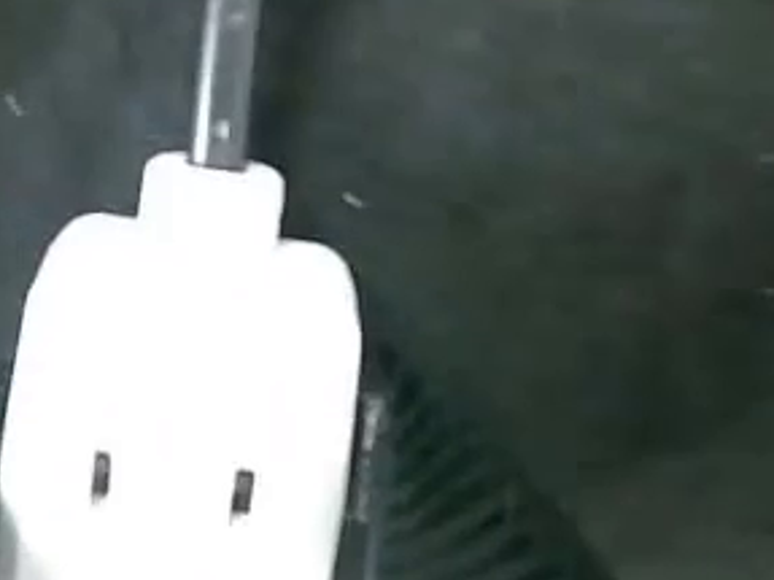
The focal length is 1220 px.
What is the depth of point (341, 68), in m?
0.119
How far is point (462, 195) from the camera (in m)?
0.123
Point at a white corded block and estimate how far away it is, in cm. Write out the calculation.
Pixel: (173, 462)
Endpoints: (4, 445), (347, 491)
Span in pixels = √((347 − 4)² + (491 − 445)²) = 346 px
Actual span ≈ 3.2 cm
Depth = focal length × actual span / span in pixels = 1220 × 3.2 / 346 = 11.3 cm
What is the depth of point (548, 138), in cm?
12.1
